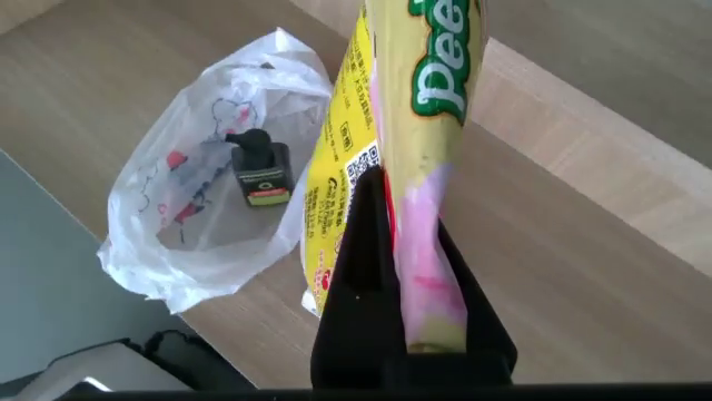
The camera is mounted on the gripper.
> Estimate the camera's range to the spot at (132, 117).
51.4 cm
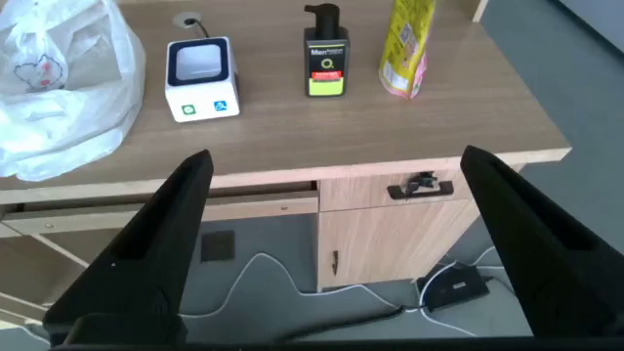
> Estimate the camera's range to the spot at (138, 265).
7.2 cm
